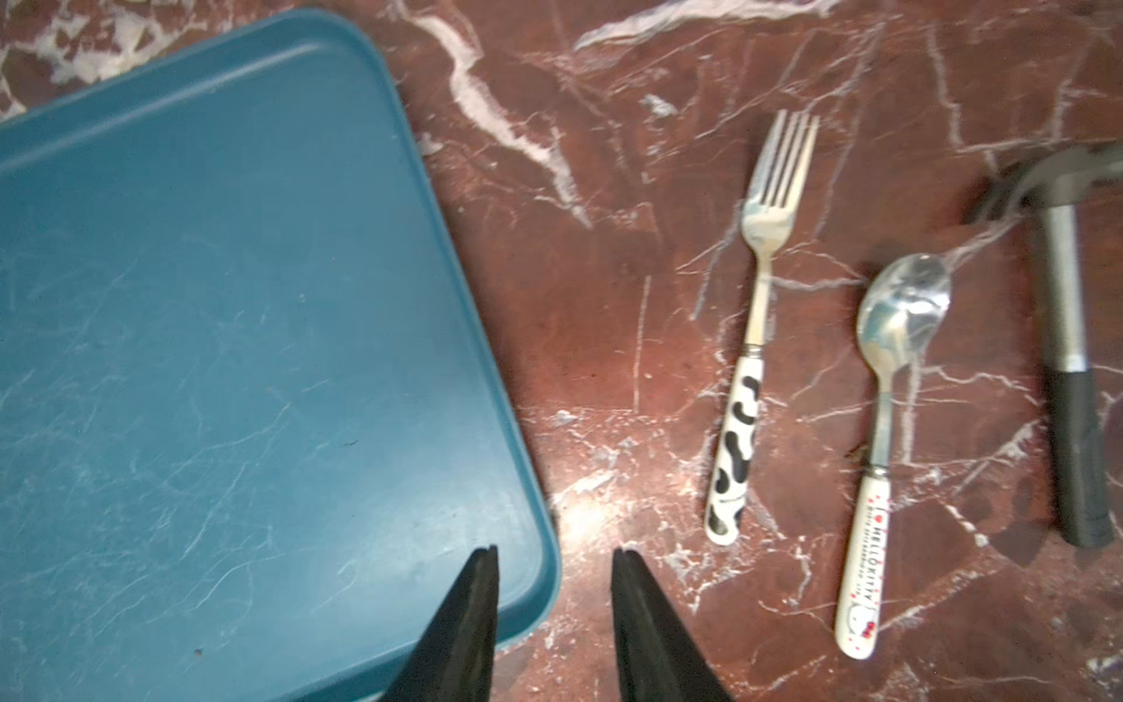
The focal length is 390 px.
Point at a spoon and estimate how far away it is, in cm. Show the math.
Position in the image: (902, 310)
Edges: (834, 626), (915, 254)
Size in pixels = sqrt((915 - 834)^2 + (626 - 254)^2) = 381 px
True size: about 16.9 cm
Depth = focal length * true size / size in pixels = 390 * 16.9 / 381 = 17.3 cm
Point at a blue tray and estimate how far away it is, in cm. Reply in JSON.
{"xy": [263, 454], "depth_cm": 17.7}
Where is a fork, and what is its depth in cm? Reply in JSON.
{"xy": [778, 181], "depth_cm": 17.9}
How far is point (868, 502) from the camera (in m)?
0.185
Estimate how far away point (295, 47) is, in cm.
16.8
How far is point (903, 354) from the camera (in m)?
0.177
